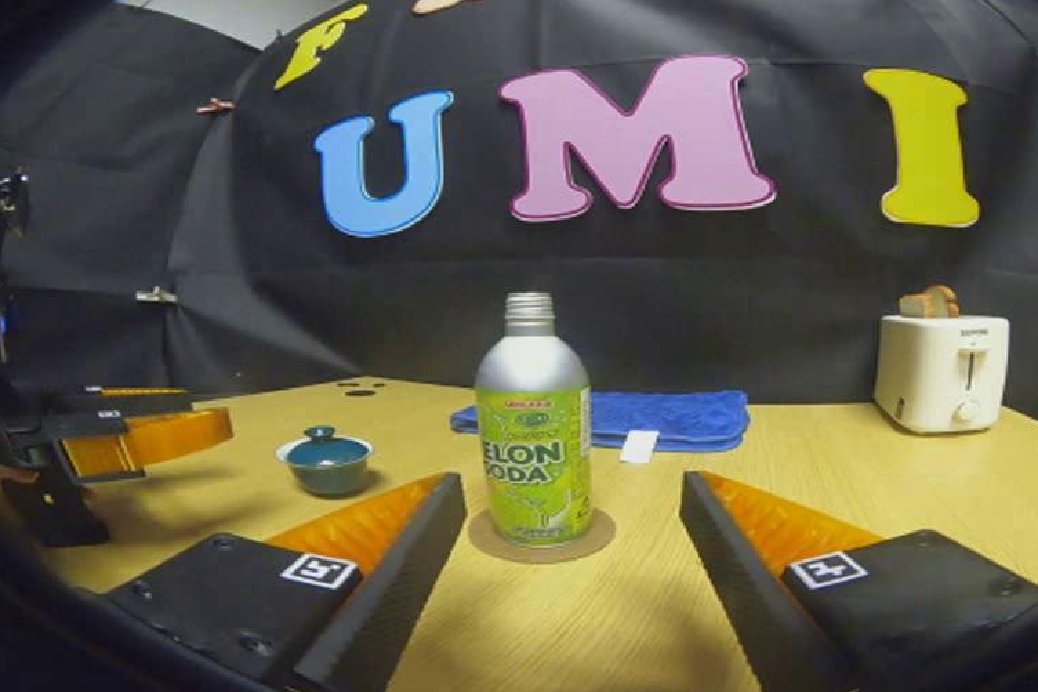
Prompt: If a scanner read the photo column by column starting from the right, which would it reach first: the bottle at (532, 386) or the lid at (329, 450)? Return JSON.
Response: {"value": "the bottle"}

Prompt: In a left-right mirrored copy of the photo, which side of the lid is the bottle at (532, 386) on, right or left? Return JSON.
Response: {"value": "left"}

